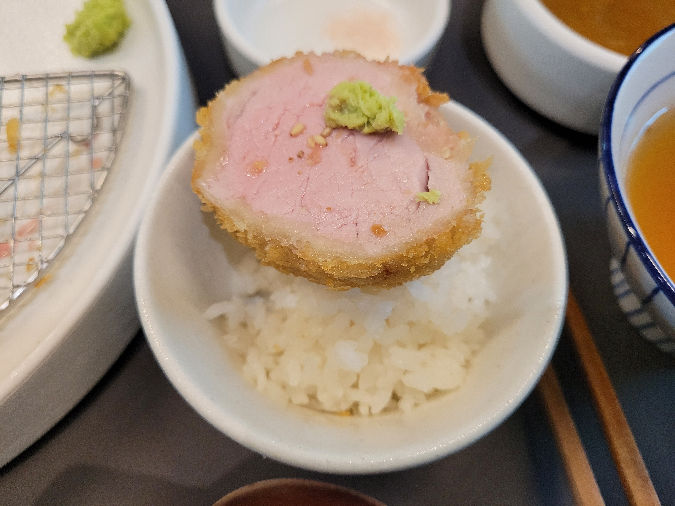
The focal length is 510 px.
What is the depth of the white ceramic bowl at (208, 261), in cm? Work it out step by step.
Edge pixels: (133, 285), (568, 285)
Real size ≈ 13.1 cm
Size in pixels = 568 − 133 = 435 px
Depth = focal length × real size / size in pixels = 510 × 13.1 / 435 = 15.4 cm
